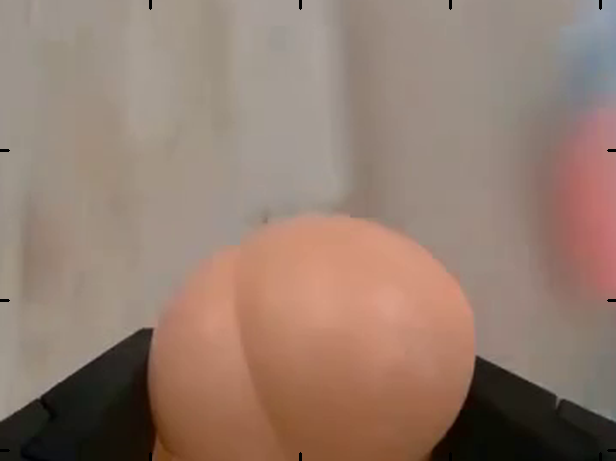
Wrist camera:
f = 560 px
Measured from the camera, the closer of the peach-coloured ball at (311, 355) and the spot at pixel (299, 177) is the peach-coloured ball at (311, 355).
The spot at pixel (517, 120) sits 23.2 centimeters from the camera.
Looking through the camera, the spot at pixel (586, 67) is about 23.6 centimeters away.
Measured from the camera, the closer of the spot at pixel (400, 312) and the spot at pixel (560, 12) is the spot at pixel (400, 312).
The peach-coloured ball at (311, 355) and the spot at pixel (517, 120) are 18.1 centimeters apart.
